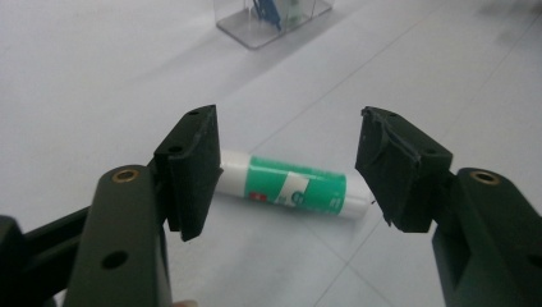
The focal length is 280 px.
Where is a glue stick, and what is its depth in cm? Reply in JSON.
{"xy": [260, 179], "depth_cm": 15.6}
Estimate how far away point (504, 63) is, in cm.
27.8
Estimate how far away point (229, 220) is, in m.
0.165
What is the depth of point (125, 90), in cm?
21.7
